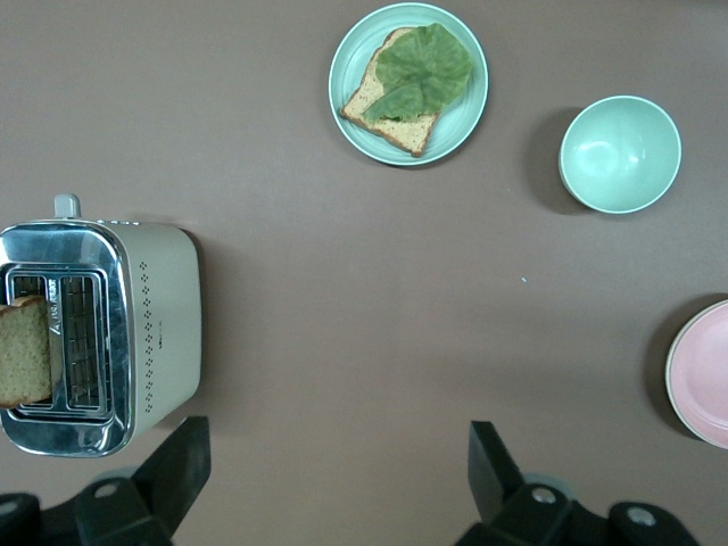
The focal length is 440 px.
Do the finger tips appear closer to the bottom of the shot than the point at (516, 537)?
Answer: No.
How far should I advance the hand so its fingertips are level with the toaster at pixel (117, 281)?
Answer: Roughly 11.2 inches.
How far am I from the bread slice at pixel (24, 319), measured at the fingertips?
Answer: Roughly 17.1 inches.
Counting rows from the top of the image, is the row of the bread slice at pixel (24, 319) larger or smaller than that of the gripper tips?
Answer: Smaller.
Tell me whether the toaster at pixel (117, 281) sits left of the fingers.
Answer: Yes.
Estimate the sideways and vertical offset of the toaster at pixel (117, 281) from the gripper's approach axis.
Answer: 9.6 inches to the left, 1.3 inches up.
